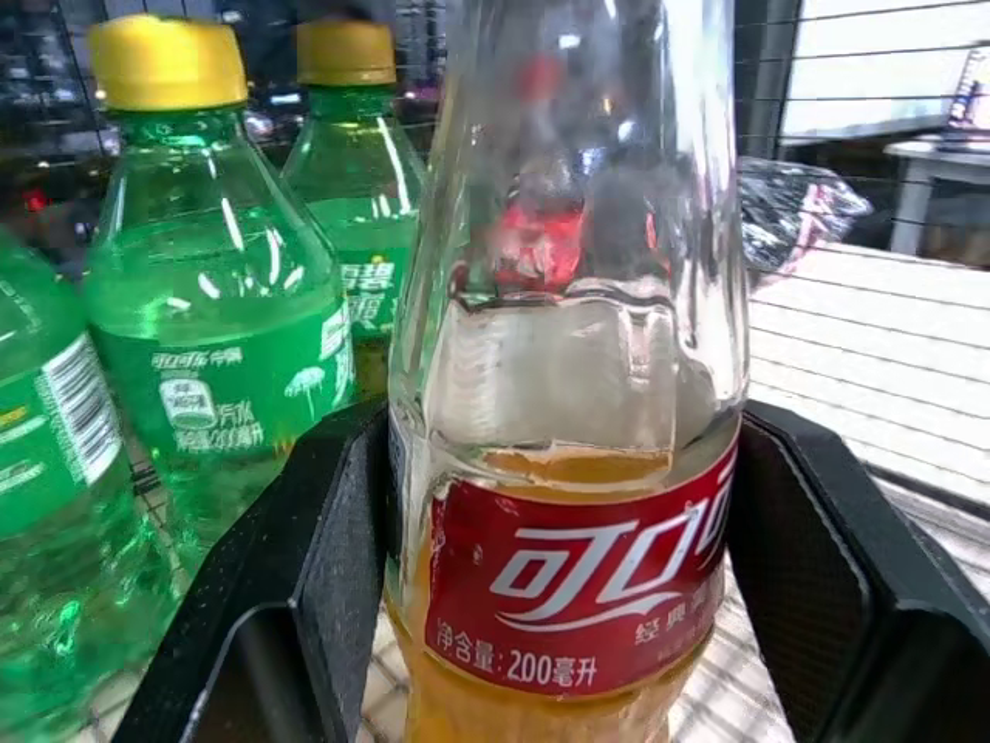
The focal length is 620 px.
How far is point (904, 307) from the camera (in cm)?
39.9
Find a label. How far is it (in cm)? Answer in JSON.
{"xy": [559, 599], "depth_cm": 7.5}
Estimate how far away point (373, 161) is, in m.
0.199
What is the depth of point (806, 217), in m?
0.451
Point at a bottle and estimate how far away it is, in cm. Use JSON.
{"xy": [214, 294], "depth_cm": 13.9}
